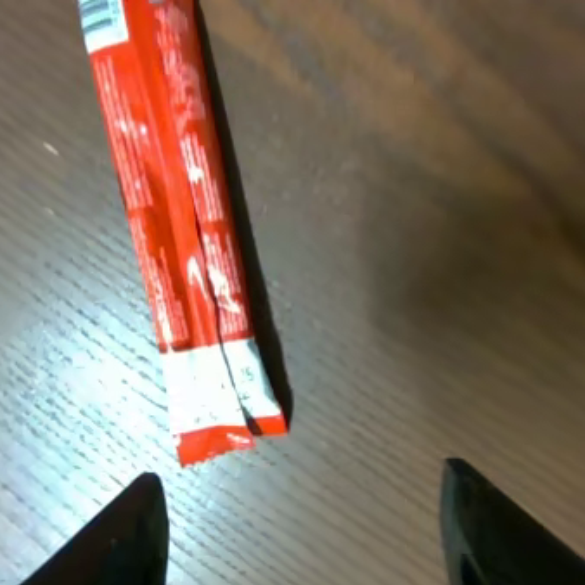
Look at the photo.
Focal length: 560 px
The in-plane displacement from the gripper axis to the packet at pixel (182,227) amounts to 2.9 cm to the left and 2.8 cm up.
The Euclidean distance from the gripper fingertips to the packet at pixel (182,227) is 8.6 cm.
